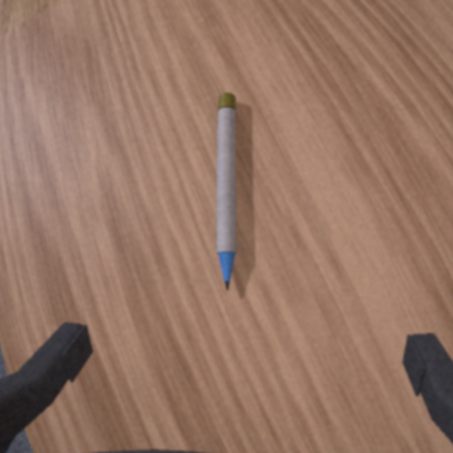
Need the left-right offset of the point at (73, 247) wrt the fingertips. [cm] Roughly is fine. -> Left by 10 centimetres
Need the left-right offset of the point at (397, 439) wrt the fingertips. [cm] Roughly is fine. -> Right by 6 centimetres
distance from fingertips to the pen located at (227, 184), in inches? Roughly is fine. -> About 4 inches
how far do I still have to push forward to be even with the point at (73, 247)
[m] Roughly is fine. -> About 0.09 metres
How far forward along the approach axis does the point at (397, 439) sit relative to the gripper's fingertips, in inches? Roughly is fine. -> About 1 inch
